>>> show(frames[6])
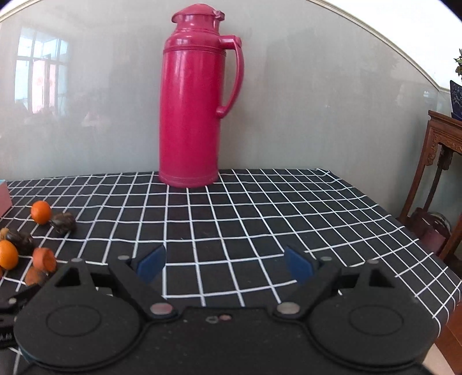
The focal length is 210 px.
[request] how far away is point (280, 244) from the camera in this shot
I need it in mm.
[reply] 293 mm
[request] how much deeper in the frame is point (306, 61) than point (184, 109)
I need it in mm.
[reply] 102 mm
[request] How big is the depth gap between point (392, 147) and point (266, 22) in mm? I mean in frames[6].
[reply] 269 mm
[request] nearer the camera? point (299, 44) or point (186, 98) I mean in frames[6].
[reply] point (186, 98)
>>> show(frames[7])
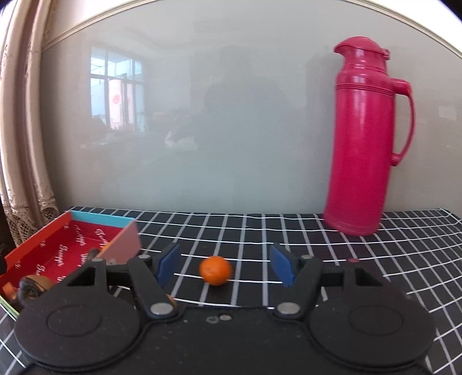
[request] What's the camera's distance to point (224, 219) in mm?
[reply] 443 mm
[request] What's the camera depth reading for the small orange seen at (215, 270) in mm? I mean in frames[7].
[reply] 258 mm
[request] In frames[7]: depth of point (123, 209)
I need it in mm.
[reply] 549 mm
